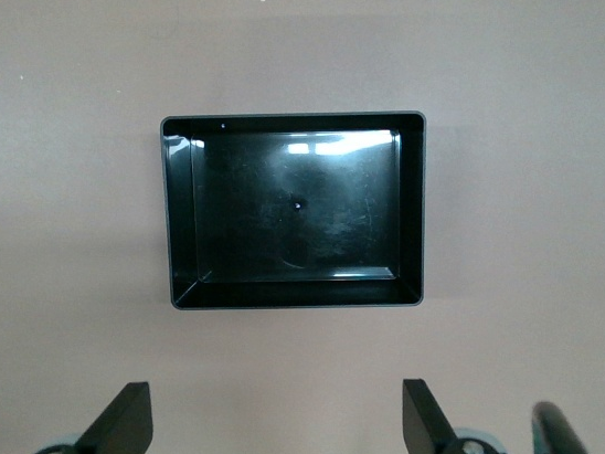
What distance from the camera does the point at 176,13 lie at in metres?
0.60

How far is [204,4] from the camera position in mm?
596

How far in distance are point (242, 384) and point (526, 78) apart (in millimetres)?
615

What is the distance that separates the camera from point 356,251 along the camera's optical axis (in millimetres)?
633

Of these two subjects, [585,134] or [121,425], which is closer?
[121,425]

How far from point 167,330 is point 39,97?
39.0 centimetres

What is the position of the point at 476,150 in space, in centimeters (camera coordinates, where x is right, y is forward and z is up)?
(25.0, 61.1, 10.9)

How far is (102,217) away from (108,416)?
57.2 centimetres

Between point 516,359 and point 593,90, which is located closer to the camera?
point 593,90

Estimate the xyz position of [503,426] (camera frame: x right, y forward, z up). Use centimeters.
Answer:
(31.7, 66.0, -31.4)

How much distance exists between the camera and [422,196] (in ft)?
1.76

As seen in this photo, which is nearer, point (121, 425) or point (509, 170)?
point (121, 425)

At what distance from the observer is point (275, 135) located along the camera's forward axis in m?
0.61

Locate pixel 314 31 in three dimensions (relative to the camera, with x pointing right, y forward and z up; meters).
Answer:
(0.016, 0.597, 0.273)

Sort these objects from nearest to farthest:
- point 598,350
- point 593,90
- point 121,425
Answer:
1. point 121,425
2. point 593,90
3. point 598,350

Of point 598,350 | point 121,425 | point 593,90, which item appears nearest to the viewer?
point 121,425

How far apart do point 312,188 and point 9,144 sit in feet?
1.48

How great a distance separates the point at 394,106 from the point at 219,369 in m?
0.47

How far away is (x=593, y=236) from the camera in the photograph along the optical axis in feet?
2.04

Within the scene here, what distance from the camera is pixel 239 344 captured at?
0.66m

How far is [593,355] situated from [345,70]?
1.869 ft

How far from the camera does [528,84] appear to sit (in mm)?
598

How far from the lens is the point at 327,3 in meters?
0.59
